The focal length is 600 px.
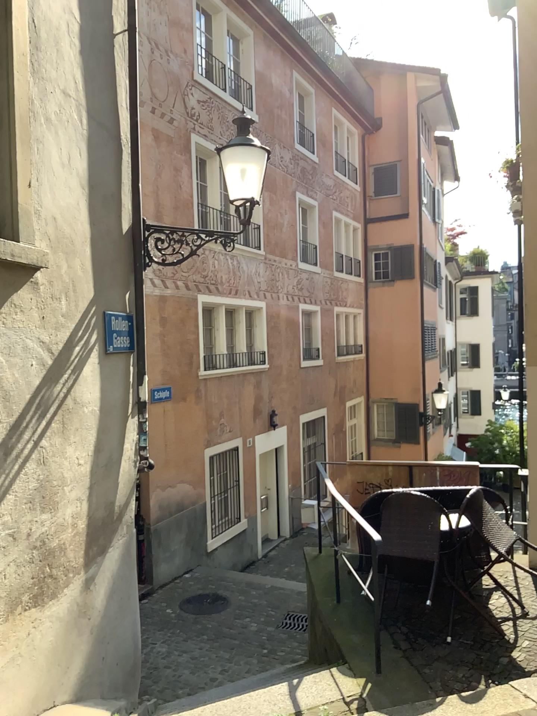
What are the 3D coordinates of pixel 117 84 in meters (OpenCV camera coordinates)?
(-1.19, -2.12, 4.66)

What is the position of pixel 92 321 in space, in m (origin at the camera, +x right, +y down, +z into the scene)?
(-1.23, -0.24, 4.13)

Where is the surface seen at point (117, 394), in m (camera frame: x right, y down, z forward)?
(-1.16, 0.29, 4.56)

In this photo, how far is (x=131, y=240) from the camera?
188 inches

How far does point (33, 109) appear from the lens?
3.46m

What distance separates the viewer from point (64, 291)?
3.73 metres

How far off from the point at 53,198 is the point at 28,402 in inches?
49.1

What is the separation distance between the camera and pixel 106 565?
4445 millimetres

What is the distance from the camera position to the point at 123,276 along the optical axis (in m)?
4.66

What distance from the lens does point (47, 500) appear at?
11.7 feet

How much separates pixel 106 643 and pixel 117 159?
372 centimetres

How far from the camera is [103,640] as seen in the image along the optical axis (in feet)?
14.7

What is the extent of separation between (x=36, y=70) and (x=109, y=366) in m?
1.99

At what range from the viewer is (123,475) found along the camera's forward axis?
4695mm

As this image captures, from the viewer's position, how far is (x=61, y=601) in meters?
3.71
